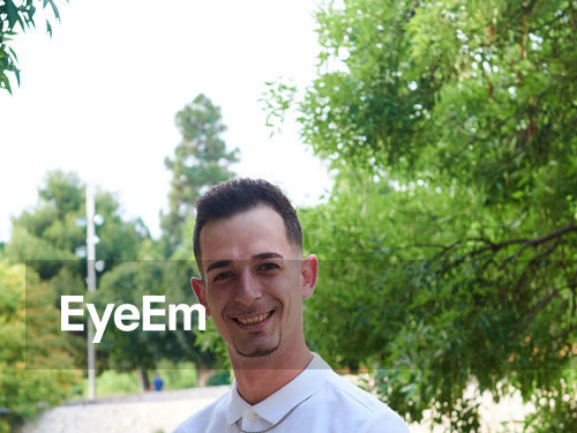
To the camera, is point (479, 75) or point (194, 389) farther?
point (194, 389)

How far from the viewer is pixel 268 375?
65.6 inches

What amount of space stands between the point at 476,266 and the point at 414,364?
67 cm

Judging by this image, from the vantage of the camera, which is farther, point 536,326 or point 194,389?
point 194,389

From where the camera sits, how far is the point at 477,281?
5.84 metres

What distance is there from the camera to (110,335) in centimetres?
3473

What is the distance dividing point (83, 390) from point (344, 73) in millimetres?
28716

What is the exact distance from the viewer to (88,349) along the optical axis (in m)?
34.7

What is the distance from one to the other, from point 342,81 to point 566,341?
7.06ft

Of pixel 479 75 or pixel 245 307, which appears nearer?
pixel 245 307

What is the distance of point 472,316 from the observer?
18.4 ft

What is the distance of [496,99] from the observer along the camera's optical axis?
5899 mm

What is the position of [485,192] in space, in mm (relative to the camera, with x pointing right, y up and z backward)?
(875, 105, -5910)

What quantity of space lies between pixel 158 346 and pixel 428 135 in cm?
2929

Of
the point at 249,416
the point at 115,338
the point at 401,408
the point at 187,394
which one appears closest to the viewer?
the point at 249,416

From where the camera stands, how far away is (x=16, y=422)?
29.3 meters

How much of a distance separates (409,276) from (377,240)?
0.99m

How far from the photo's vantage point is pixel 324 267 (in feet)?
22.0

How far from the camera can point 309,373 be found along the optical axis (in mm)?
1658

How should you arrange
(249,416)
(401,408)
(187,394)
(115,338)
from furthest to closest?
1. (115,338)
2. (187,394)
3. (401,408)
4. (249,416)

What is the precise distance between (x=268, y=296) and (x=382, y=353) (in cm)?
468

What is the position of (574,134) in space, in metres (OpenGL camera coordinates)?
(1.23, 0.35, -5.75)

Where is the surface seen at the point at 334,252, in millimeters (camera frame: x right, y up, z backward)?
(238, -190, -6911)
